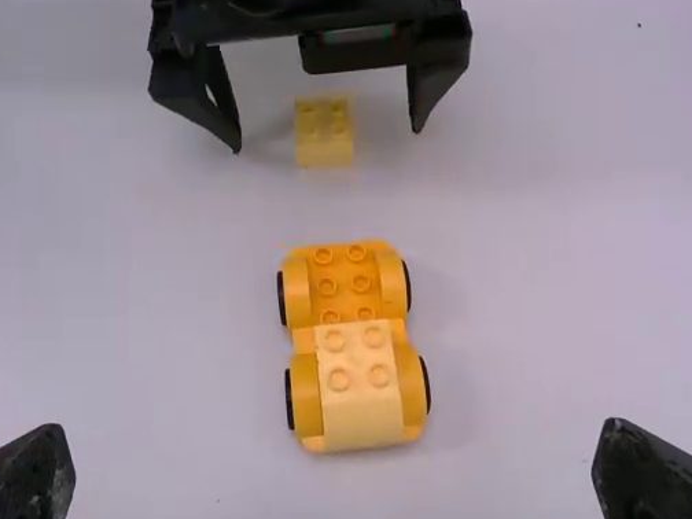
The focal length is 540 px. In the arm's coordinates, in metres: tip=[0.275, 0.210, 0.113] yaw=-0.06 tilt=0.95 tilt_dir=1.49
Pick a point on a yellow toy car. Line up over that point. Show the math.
Yellow toy car: pixel (359, 386)
Going straight down, the gripper lands at: (329, 508)
Gap right in the picture ≈ 0.012 m
Gap up in the picture ≈ 0.041 m
Picture right, in the arm's axes = (cos(yaw), sin(yaw)) = (cos(-0.06), sin(-0.06)) = (0.998, -0.060)
Picture up, in the arm's axes = (-sin(yaw), cos(yaw)) = (0.060, 0.998)
Move = gap right · picture right + gap up · picture up = 0.012 · (0.998, -0.060) + 0.041 · (0.060, 0.998) = (0.014, 0.040) m
Target = tip + move = (0.275, 0.210) + (0.014, 0.040) = (0.289, 0.250) m
Distance to move = √(0.014² + 0.040²) = 0.042 m
Lined up before moving (within 0.02 m)? 0.042 ≥ 0.02, so no
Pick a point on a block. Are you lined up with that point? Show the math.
Block: pixel (324, 131)
Going straight down, the gripper lands at: (329, 508)
Gap right in the picture ≈ -0.001 m
Gap up in the picture ≈ 0.185 m
Picture right, in the arm's axes = (cos(yaw), sin(yaw)) = (cos(-0.06), sin(-0.06)) = (0.998, -0.060)
Picture up, in the arm's axes = (-sin(yaw), cos(yaw)) = (0.060, 0.998)
Move = gap right · picture right + gap up · picture up = -0.001 · (0.998, -0.060) + 0.185 · (0.060, 0.998) = (0.010, 0.185) m
Target = tip + move = (0.275, 0.210) + (0.010, 0.185) = (0.285, 0.395) m
Distance to move = √(0.010² + 0.185²) = 0.185 m
Lined up (within 0.02 m)? 0.185 ≥ 0.02, so no
